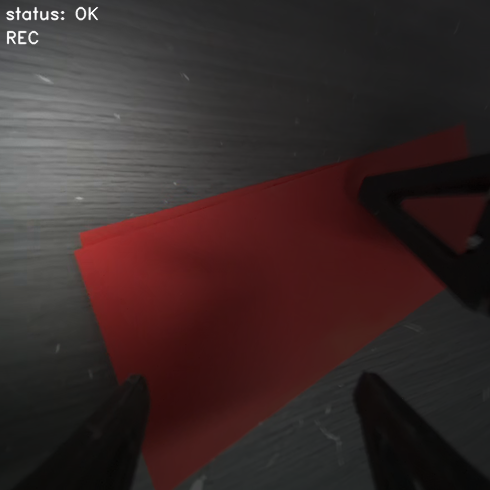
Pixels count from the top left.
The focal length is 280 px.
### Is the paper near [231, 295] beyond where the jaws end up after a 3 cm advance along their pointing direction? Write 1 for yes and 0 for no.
1

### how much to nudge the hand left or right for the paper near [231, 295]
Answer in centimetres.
left 0.8 cm

